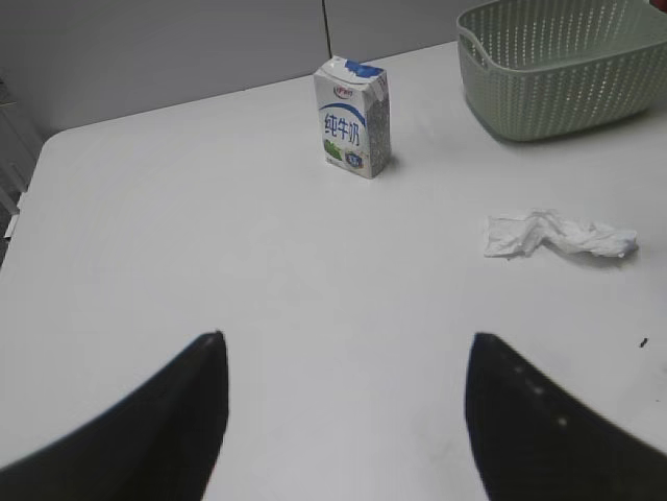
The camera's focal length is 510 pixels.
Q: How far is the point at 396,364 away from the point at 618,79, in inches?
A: As the crow flies, the point at 396,364 to the point at 618,79 is 13.5 inches.
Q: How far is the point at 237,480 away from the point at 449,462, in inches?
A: As the crow flies, the point at 237,480 to the point at 449,462 is 5.5 inches.
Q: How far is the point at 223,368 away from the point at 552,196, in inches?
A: As the crow flies, the point at 223,368 to the point at 552,196 is 17.9 inches.
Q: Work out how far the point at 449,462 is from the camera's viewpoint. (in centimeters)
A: The point at 449,462 appears at a camera distance of 33.5 centimeters.
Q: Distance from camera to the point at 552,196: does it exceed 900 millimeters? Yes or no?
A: No
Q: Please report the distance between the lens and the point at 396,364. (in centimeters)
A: Seen from the camera, the point at 396,364 lies at a depth of 38.6 centimeters.
